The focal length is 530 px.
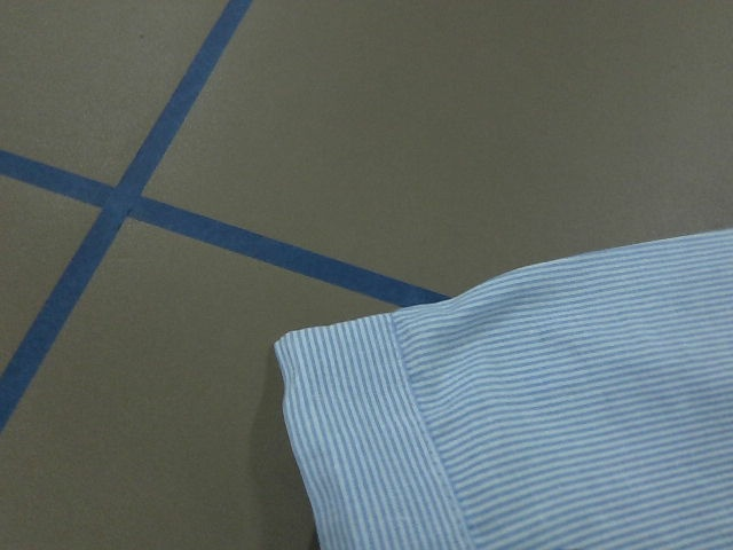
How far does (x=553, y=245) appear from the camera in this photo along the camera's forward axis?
0.688 feet

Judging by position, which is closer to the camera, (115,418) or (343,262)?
(115,418)

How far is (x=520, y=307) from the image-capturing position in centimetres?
19.4

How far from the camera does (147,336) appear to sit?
0.18 m

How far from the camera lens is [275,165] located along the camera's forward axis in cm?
21.3

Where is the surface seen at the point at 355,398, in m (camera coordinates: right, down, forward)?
(-0.004, 0.039, 0.172)

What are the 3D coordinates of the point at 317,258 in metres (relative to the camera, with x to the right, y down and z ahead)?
(-0.018, -0.007, 0.200)

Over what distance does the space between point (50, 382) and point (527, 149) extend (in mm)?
200

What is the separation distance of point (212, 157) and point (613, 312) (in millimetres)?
165

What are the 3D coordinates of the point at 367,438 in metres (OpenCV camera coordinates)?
(0.000, 0.049, 0.165)

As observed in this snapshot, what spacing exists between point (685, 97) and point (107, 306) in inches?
10.35

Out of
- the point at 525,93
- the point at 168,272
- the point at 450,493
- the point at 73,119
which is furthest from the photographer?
the point at 525,93

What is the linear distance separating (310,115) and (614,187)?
0.13 meters

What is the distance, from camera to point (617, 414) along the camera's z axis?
0.600 ft

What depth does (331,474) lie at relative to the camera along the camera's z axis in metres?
0.16

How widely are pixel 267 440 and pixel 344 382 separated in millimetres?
31

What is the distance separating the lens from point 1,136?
208 millimetres

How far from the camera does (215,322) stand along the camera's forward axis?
187mm

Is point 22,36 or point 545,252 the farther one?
point 22,36

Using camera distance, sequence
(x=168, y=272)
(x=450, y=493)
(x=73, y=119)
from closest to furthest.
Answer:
(x=450, y=493), (x=168, y=272), (x=73, y=119)

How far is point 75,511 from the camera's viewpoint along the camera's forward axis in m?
0.16

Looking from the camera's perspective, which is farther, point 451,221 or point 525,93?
point 525,93

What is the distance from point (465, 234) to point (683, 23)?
17.3 cm
